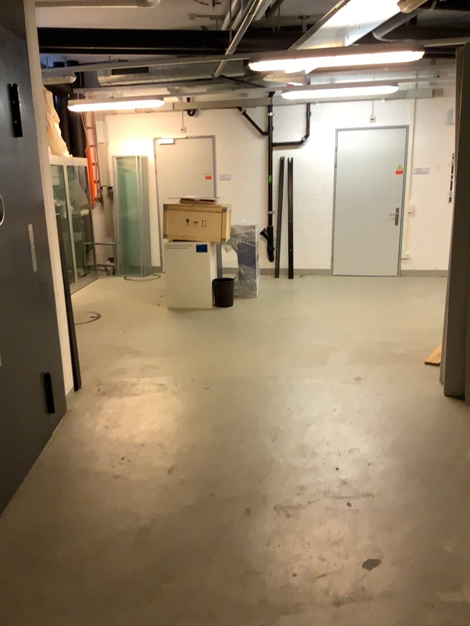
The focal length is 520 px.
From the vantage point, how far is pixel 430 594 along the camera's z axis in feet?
7.02

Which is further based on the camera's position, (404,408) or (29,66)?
(404,408)

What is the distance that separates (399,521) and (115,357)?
3051mm

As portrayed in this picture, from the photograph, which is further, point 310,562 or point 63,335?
point 63,335

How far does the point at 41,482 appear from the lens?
2.98 m

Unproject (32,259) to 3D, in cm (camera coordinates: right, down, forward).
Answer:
(-121, -28, 312)

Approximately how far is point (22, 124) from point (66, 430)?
199 centimetres

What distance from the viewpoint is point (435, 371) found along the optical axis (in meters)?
4.50

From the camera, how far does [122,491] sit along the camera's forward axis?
2889 millimetres

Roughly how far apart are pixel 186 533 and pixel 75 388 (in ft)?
6.56

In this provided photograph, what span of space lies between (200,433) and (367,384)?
152 cm

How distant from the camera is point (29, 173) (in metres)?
3.04

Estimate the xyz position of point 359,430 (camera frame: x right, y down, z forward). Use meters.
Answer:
(0.84, 0.83, 3.50)

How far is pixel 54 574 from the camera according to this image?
89.8 inches

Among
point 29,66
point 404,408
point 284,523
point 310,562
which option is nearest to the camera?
point 310,562

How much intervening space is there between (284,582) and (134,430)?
5.48 feet

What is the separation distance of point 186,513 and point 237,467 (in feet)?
1.68

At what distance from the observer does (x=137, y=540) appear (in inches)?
98.0

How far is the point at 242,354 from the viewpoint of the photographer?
491 cm

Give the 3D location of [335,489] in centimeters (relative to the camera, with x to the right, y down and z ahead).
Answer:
(56, 101, 287)

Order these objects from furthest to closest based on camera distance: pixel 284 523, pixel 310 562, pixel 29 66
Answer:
pixel 29 66 → pixel 284 523 → pixel 310 562

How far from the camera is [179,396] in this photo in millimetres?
4113

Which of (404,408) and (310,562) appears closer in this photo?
(310,562)
